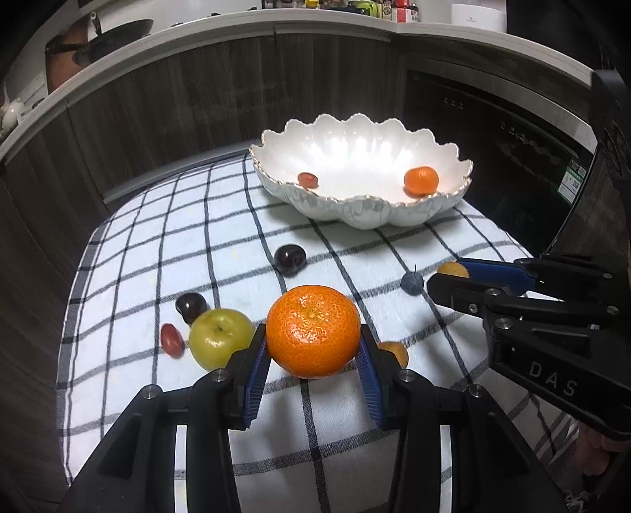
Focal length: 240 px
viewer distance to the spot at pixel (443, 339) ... 17.0 cm
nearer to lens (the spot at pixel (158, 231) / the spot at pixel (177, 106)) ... The spot at pixel (158, 231)
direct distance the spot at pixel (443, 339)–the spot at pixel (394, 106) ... 80.1 cm
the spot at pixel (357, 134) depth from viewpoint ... 36.9 cm
